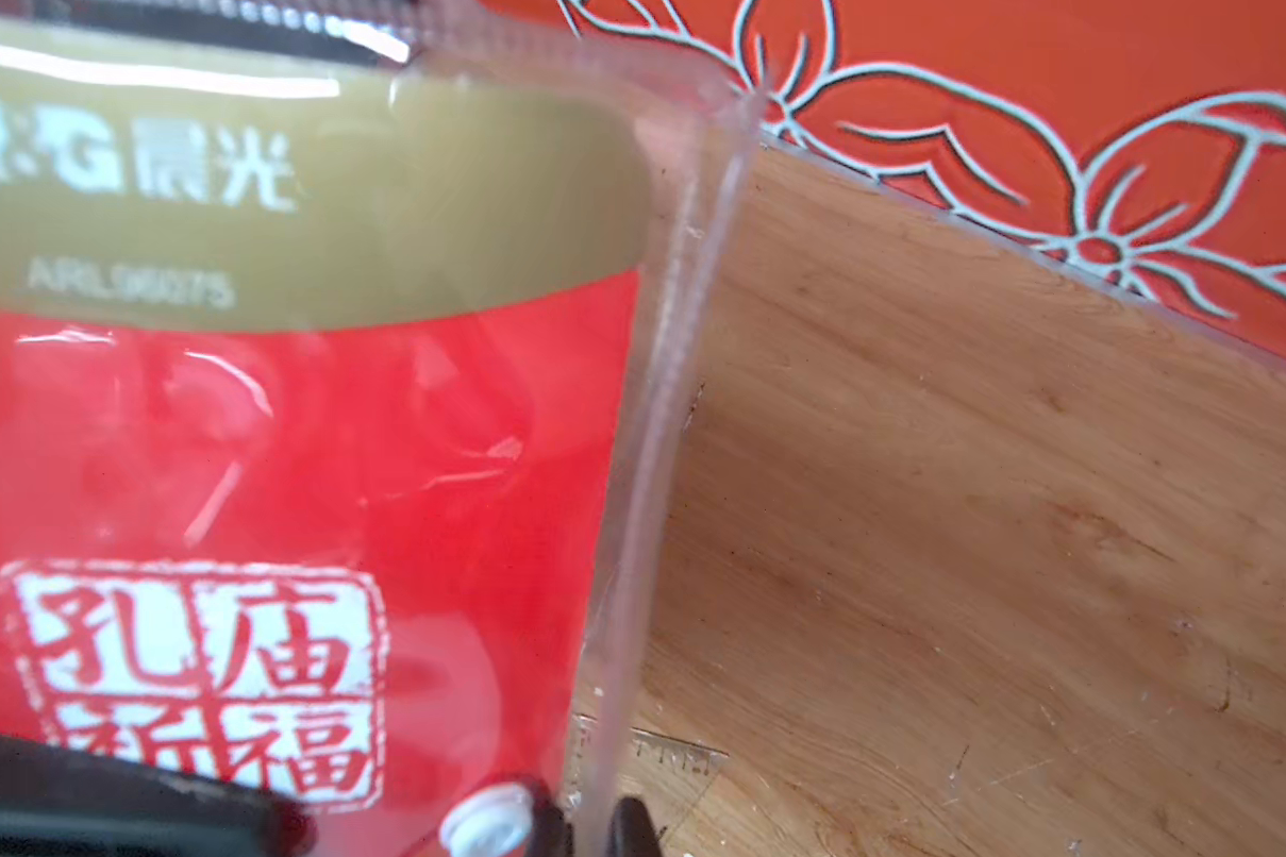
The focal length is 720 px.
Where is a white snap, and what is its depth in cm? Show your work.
Pixel: (483, 828)
Edge pixels: (447, 850), (533, 796)
Apparent size = sqrt((533 - 447)**2 + (850 - 796)**2) = 102 px
True size ~ 1.5 cm
Depth = focal length * true size / apparent size = 720 * 1.5 / 102 = 10.6 cm
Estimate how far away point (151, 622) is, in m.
0.08
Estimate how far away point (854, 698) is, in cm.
33.0
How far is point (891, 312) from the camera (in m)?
0.43
